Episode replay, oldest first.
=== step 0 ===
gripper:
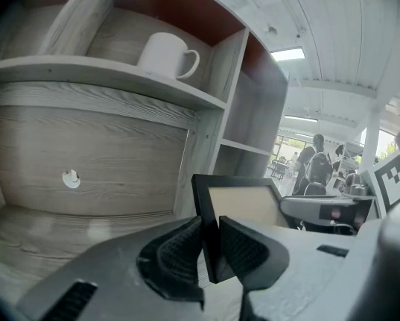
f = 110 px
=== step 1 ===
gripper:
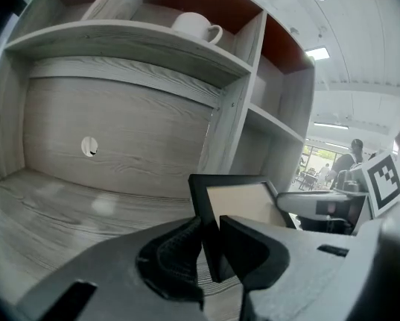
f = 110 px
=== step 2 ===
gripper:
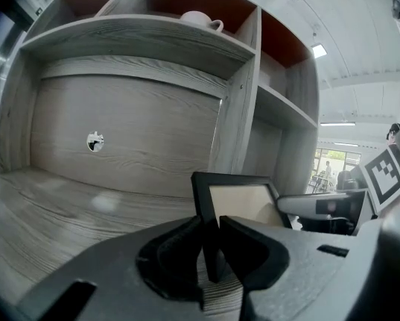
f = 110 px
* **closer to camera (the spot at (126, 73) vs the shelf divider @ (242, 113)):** the shelf divider @ (242, 113)
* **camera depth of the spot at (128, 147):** 25 cm
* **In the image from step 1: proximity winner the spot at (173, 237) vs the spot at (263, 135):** the spot at (173, 237)
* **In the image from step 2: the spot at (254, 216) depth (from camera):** 12 cm
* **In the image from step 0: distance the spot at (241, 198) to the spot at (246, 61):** 40 cm
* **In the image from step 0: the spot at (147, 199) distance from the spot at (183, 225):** 28 cm
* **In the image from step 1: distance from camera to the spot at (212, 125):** 28 cm
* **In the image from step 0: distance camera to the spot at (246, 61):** 27 cm
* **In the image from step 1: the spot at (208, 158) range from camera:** 26 cm
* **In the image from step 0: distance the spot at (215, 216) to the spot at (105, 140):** 28 cm
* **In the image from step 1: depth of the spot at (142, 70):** 20 cm
